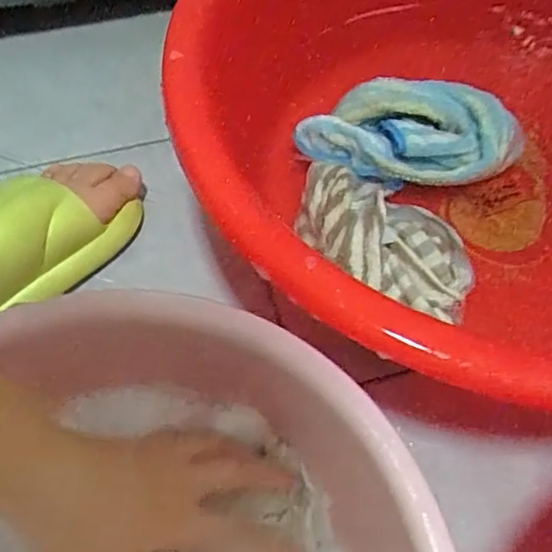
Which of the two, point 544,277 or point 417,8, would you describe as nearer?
point 544,277

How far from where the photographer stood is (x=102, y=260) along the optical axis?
0.51 m

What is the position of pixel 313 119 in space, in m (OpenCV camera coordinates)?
(0.033, -0.136, 0.502)

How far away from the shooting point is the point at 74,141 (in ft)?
2.07

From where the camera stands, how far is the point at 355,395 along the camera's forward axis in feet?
1.02

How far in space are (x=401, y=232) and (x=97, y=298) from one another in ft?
0.75

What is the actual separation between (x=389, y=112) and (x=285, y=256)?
9.40 inches

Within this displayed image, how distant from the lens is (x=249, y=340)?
33.2 cm

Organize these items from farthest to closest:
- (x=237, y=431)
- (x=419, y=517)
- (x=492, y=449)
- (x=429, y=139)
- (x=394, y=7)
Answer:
(x=394, y=7), (x=429, y=139), (x=492, y=449), (x=237, y=431), (x=419, y=517)

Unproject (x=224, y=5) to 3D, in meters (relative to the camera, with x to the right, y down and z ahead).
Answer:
(-0.047, -0.247, 0.528)

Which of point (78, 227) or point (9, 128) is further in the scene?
point (9, 128)

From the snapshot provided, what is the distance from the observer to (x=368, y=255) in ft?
1.40

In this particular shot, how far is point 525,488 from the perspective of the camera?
42.7cm

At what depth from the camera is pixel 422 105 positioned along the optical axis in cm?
48.5

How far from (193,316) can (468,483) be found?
0.26 meters

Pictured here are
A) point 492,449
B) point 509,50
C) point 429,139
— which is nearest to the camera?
point 492,449

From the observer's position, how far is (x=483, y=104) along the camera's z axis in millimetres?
499

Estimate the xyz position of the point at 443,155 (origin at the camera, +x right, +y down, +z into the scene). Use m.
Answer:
(0.140, -0.101, 0.484)

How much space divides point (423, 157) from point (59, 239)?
31.2 cm

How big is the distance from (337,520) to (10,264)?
12.71 inches

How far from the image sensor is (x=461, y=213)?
0.50 meters

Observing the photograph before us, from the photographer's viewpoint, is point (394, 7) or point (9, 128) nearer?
point (394, 7)

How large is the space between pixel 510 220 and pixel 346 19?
0.25 metres
